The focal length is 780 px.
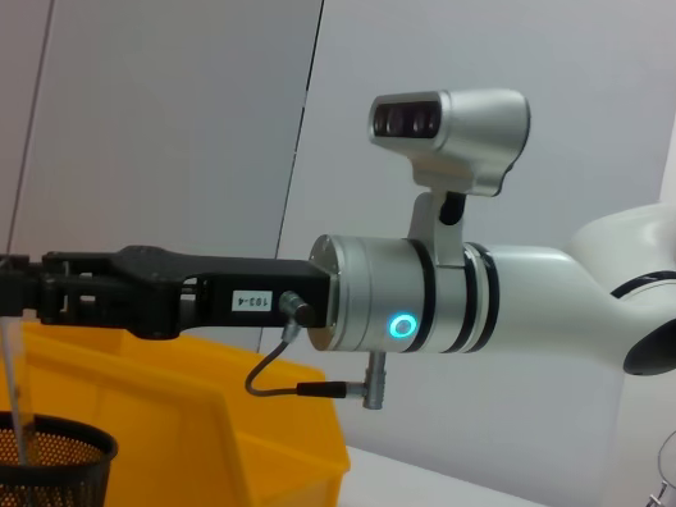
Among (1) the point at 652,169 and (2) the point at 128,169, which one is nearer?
(2) the point at 128,169

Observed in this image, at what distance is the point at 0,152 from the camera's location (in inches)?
20.67

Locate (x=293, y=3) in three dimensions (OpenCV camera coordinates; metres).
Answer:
(-0.047, -0.268, 0.842)

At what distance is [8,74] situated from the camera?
1.706 feet

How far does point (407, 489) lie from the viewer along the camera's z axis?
2.402 ft

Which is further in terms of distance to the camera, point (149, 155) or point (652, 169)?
point (652, 169)

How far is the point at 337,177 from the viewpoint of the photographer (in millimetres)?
890

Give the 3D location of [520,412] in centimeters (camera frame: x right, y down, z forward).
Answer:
(19.1, 16.7, 81.8)

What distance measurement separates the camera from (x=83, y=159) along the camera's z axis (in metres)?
0.59

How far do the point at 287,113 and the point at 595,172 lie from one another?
336 millimetres

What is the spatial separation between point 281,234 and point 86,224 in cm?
32.4

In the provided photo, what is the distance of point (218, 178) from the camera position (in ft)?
2.52

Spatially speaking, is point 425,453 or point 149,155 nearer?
point 149,155

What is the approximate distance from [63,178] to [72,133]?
3.4 cm

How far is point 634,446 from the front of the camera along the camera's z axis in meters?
2.26

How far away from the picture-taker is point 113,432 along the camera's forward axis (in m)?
0.47

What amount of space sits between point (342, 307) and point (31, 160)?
0.28m
